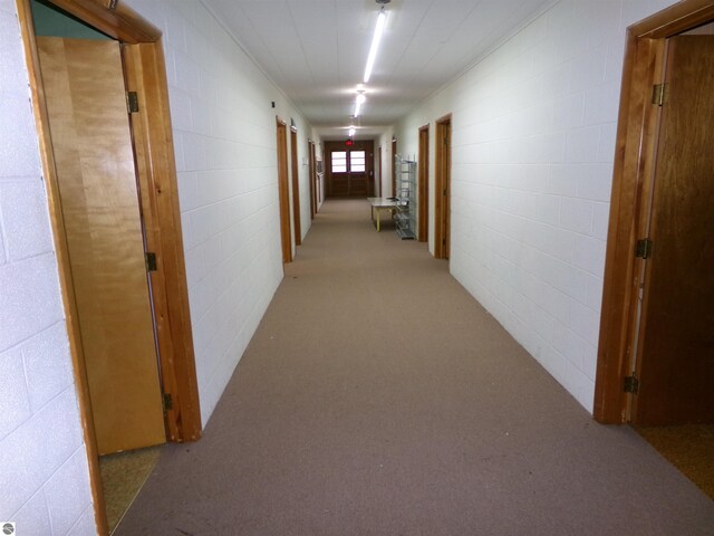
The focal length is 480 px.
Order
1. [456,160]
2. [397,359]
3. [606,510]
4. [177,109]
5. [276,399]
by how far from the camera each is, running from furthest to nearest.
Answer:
[456,160]
[397,359]
[276,399]
[177,109]
[606,510]

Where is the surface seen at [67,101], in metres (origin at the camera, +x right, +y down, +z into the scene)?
(-1.31, -0.76, 2.16)

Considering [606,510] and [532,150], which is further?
[532,150]

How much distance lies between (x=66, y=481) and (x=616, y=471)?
2.31 m

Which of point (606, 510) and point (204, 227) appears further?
point (204, 227)

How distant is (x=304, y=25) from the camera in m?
3.59

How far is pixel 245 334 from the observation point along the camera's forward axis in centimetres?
394

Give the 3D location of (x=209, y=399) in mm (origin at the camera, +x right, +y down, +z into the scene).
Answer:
(-890, 789, 2867)

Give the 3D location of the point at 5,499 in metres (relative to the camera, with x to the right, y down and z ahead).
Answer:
(-0.85, 0.56, 1.15)

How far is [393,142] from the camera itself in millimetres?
13023

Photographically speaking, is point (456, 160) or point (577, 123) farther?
point (456, 160)

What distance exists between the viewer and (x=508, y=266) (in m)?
4.19

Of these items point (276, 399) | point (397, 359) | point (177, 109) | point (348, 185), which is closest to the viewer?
point (177, 109)

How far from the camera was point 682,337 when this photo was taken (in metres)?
2.56

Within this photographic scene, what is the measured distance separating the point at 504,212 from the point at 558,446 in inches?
88.4

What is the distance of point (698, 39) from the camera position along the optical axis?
2266mm

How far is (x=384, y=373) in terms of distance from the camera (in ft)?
11.2

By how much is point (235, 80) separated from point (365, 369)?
2.53 m

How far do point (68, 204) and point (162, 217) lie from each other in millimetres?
405

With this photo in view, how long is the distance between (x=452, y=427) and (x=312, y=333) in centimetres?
182

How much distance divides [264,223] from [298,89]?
269 centimetres

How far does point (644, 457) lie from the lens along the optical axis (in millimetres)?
2398

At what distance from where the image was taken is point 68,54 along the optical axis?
7.00 ft
